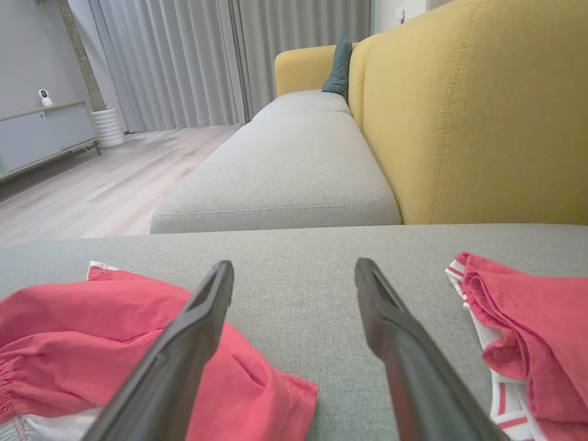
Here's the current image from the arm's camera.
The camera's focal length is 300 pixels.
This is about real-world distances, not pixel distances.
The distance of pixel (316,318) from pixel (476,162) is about 15.5 inches.
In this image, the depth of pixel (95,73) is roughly 132.0 inches.
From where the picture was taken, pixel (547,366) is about 6.7 inches away.
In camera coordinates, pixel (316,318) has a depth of 10.7 inches.
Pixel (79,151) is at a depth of 121.9 inches.
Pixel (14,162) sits 82.3 inches from the camera.
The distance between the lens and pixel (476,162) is 19.3 inches.
